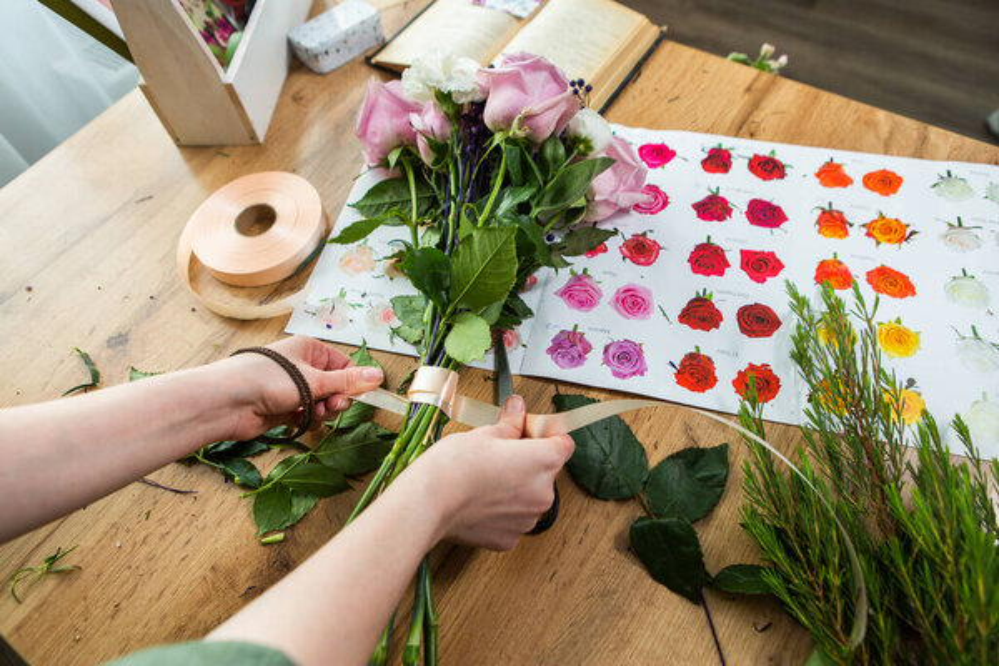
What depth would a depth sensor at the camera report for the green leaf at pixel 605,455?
453 mm
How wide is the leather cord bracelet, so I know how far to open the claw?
64 mm
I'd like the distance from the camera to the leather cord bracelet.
439 mm
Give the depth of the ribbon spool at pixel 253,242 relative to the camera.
563 mm
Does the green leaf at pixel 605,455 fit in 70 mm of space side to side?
Yes
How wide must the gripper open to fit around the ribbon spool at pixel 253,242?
114 mm
